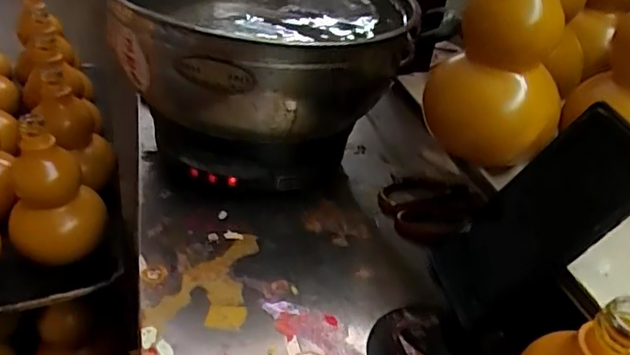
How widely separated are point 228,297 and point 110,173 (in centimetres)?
41.8

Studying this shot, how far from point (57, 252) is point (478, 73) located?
0.489m

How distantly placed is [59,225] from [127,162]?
827 mm

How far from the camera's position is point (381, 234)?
0.566 metres

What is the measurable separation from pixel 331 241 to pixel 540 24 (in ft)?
0.894

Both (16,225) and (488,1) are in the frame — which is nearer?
(488,1)

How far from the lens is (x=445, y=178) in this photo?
0.632 metres

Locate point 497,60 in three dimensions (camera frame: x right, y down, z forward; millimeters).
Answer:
(130, -83, 403)

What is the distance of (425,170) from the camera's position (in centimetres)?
64.3

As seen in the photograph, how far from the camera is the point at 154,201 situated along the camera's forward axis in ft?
1.923

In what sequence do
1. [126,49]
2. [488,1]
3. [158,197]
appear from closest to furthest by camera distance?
[488,1] → [126,49] → [158,197]

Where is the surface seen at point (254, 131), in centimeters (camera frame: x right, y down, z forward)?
(-5.4, -4.2, 52.1)

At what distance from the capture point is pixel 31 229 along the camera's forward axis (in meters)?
0.622

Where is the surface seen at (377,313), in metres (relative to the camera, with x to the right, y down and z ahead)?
(0.052, 0.112, 0.474)

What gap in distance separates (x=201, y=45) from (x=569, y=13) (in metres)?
0.298

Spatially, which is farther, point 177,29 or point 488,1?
point 177,29

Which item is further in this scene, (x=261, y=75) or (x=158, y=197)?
(x=158, y=197)

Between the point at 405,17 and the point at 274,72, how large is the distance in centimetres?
18.6

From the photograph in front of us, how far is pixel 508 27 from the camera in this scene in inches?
14.81

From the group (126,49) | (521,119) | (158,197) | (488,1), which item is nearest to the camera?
(488,1)

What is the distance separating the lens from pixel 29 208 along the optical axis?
0.611 meters

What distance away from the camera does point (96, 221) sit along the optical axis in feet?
2.128

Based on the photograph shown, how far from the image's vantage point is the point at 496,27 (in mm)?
380
